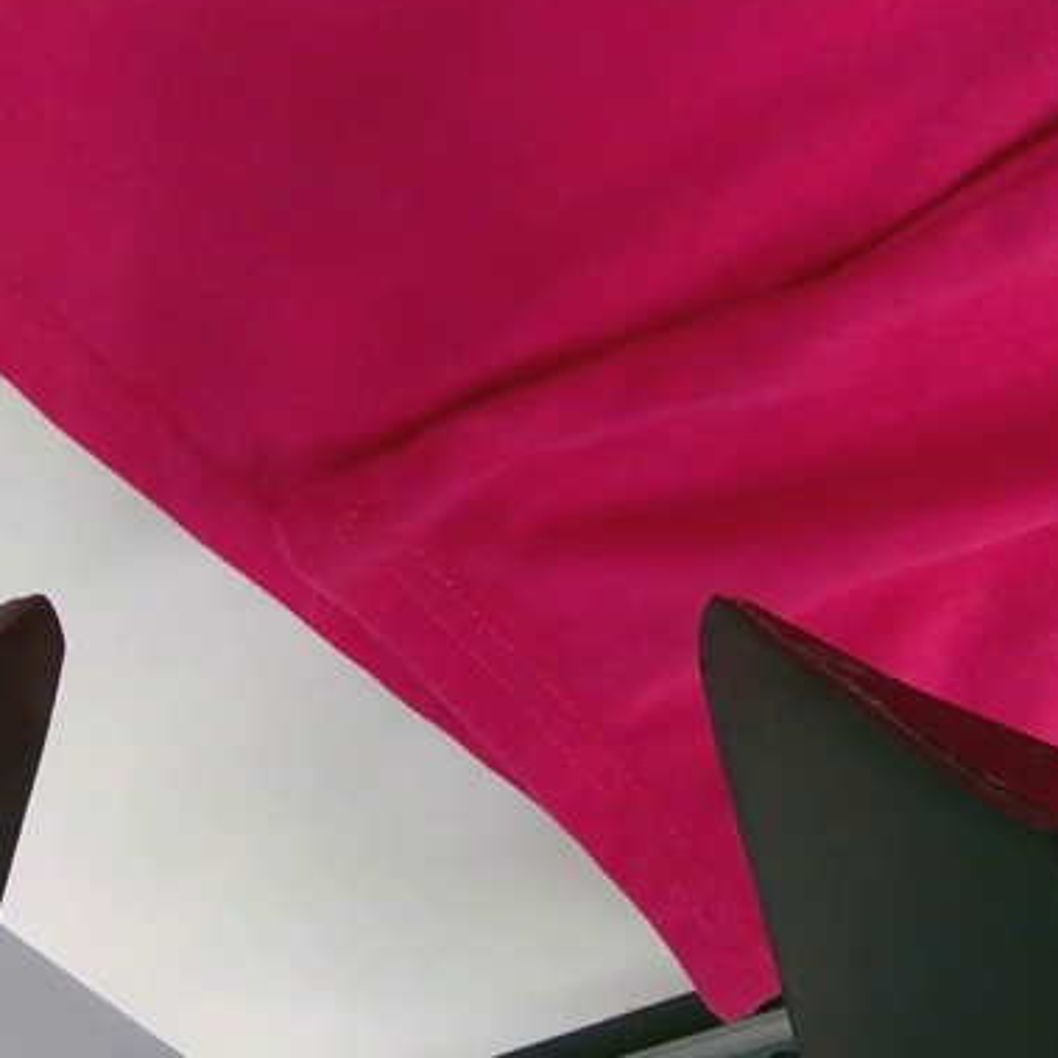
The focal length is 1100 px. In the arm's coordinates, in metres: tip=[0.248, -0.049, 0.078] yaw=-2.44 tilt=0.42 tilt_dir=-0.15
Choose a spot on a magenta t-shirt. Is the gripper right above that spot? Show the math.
Magenta t-shirt: pixel (576, 224)
Where the gripper would land: (479, 407)
Gap right in the picture ≈ 0.015 m
Gap up in the picture ≈ 0.035 m
Picture right, in the arm's axes = (cos(yaw), sin(yaw)) = (cos(-2.44), sin(-2.44)) = (-0.764, -0.645)
Picture up, in the arm's axes = (-sin(yaw), cos(yaw)) = (0.645, -0.764)
Move = gap right · picture right + gap up · picture up = 0.015 · (-0.764, -0.645) + 0.035 · (0.645, -0.764) = (0.011, -0.036) m
Target = tip + move = (0.248, -0.049) + (0.011, -0.036) = (0.259, -0.085) m
Length of the move = √(0.011² + (-0.036)²) = 0.038 m
Lined up (within 0.02 m)? 0.038 ≥ 0.02, so no
